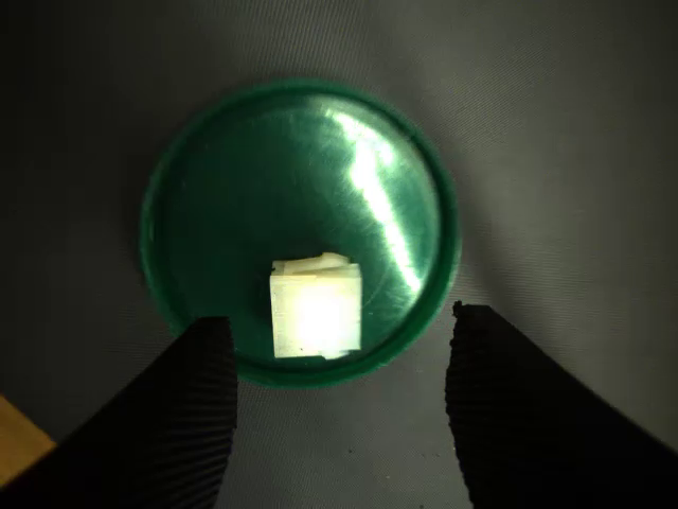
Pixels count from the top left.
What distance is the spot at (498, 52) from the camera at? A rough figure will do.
18 centimeters

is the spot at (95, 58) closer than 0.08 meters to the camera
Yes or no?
No

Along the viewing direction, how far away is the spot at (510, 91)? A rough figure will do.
18 centimeters

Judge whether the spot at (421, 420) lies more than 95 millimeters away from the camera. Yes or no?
Yes

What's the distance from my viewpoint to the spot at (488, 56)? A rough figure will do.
18 centimeters

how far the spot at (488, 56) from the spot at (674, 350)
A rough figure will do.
12 centimeters

